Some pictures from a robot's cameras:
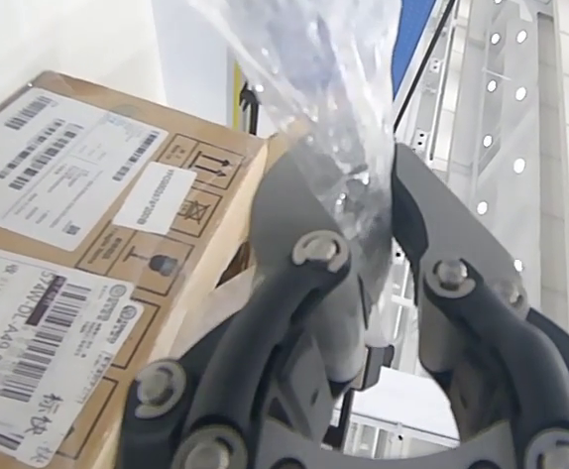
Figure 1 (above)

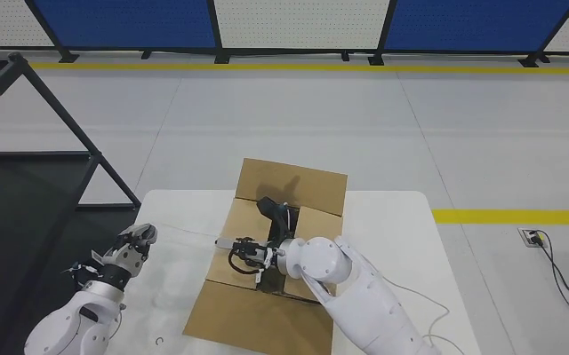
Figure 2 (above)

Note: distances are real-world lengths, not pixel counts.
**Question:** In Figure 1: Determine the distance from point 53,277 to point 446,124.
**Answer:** 7.69 m.

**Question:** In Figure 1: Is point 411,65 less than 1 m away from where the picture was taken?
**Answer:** No.

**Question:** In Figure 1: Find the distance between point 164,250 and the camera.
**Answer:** 0.28 m.

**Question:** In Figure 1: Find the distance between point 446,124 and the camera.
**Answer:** 7.24 m.

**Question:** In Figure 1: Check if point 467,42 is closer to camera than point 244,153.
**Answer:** No.

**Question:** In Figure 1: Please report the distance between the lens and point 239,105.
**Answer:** 3.50 m.

